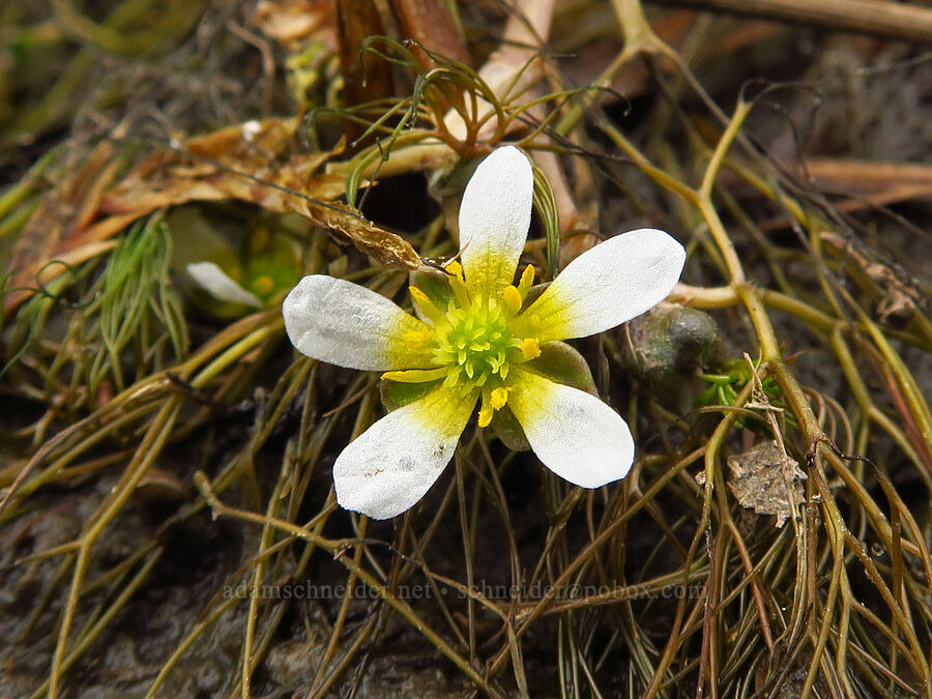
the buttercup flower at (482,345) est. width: 1.4 centimeters.
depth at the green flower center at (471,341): 3.8 centimeters.
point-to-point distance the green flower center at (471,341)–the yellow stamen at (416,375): 0.2 centimeters.
